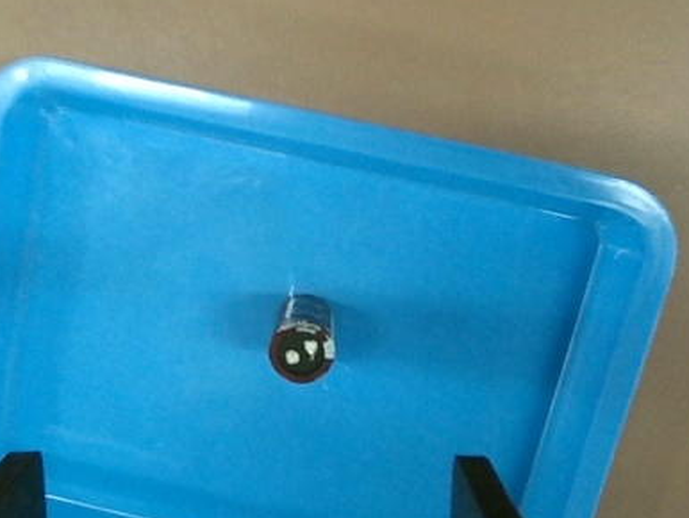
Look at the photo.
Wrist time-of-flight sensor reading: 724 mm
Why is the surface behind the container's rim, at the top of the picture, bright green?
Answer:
It isn't green; it's brown.
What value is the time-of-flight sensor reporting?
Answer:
The time-of-flight sensor reports 724 mm.
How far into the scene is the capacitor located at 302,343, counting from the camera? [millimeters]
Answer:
313 mm
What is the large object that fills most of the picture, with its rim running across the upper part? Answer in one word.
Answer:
Tray
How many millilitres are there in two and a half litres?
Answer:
2,500 millilitres
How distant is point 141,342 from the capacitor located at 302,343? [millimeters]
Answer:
100 mm
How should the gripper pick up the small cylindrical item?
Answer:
Close the jaws gently around its sides and avoid pressing on the end with the metal contacts.
